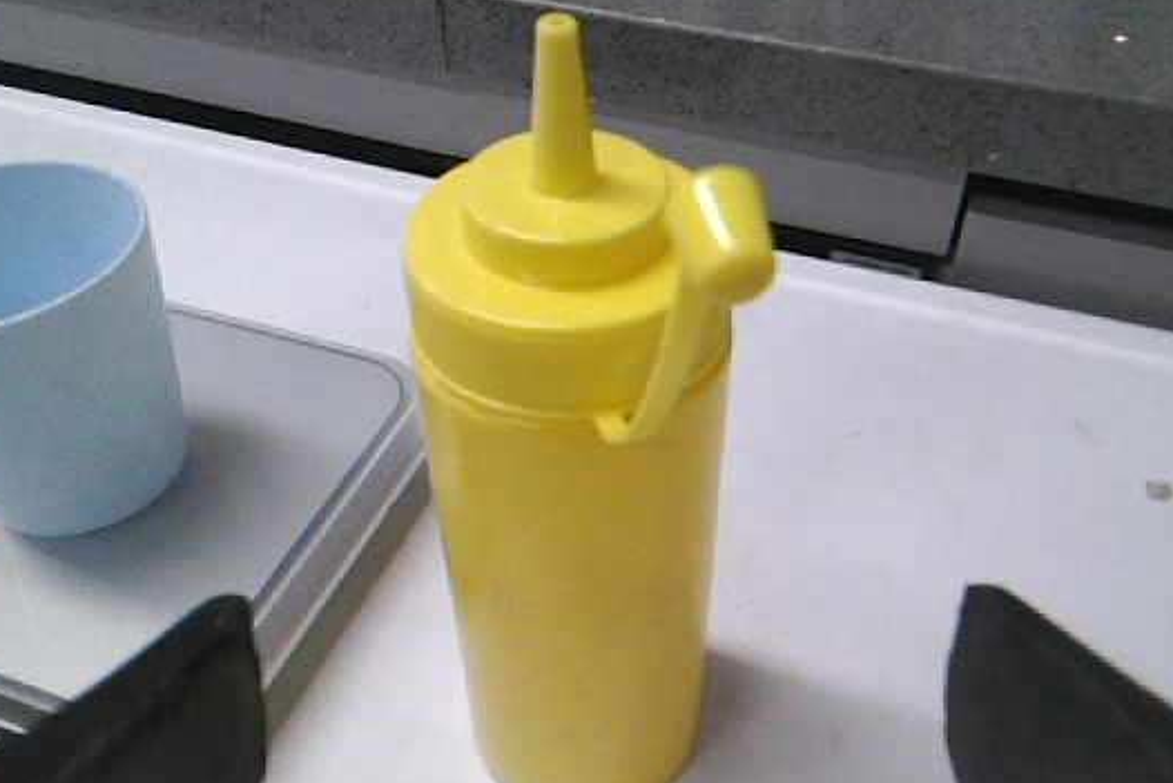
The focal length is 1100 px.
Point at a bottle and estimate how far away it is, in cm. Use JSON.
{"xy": [578, 266], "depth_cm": 18.2}
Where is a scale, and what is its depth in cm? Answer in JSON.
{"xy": [302, 487], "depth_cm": 32.3}
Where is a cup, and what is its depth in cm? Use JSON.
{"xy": [39, 378], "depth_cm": 26.2}
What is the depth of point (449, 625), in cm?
32.9
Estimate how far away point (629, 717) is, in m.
0.258
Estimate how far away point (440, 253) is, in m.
0.192
